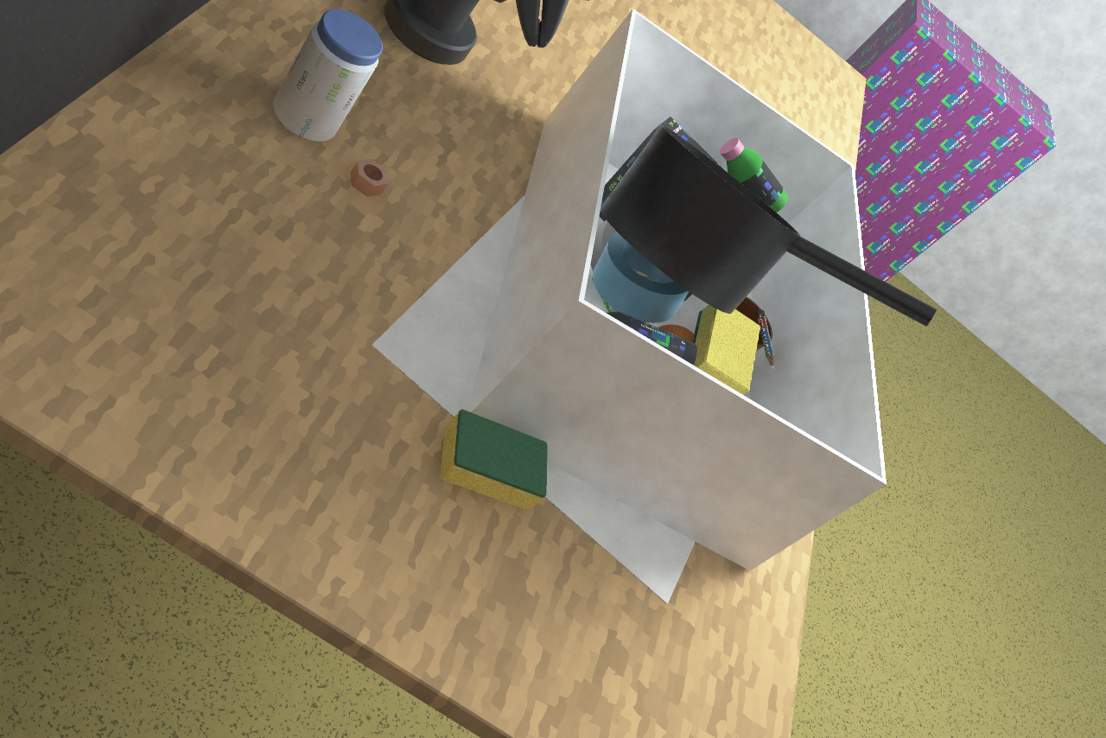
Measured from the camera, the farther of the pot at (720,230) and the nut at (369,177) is the nut.
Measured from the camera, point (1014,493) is 3.75m away.
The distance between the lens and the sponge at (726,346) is 1.27m.
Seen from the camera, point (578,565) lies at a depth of 1.15m.
